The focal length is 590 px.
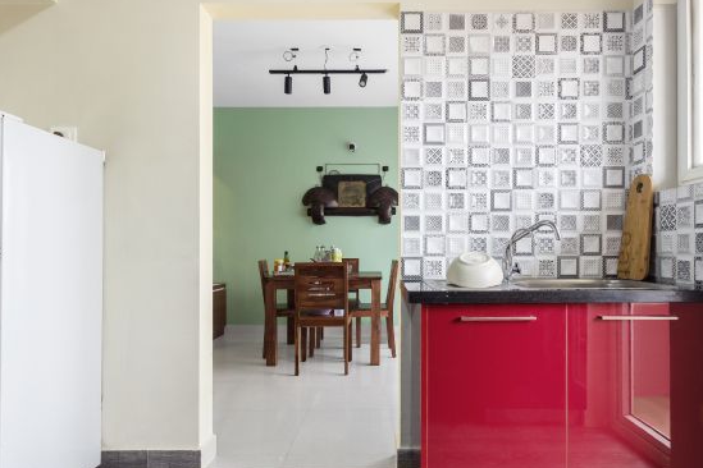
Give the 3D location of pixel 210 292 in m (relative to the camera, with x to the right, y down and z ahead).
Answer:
(-0.67, 0.28, 2.89)

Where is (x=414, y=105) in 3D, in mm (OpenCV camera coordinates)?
(286, -580, 2683)

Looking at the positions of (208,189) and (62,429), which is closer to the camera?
(62,429)

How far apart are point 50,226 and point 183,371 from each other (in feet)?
2.77

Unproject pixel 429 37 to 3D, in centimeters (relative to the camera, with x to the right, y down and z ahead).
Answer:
(36, -89, 269)

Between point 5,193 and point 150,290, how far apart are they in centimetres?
82

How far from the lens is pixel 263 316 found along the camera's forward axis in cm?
719

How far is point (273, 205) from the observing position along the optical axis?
23.6 ft

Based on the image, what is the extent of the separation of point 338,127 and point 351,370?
3317 mm

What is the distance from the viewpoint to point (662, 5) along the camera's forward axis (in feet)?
8.02

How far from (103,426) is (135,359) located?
334 millimetres

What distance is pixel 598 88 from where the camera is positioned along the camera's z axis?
2623mm

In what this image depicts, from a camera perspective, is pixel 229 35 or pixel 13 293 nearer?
pixel 13 293

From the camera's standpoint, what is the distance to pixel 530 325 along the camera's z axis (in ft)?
6.27

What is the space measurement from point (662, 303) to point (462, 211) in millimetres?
985

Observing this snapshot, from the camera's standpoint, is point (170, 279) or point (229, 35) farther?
point (229, 35)

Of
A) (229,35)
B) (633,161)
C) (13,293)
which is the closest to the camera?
(13,293)

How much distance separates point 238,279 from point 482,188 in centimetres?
499

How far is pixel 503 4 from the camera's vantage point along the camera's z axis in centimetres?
267

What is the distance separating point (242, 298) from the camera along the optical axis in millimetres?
7192

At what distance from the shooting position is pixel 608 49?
2622mm

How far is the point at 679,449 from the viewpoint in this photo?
1866mm

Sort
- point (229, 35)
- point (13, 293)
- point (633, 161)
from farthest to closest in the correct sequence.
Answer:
1. point (229, 35)
2. point (633, 161)
3. point (13, 293)
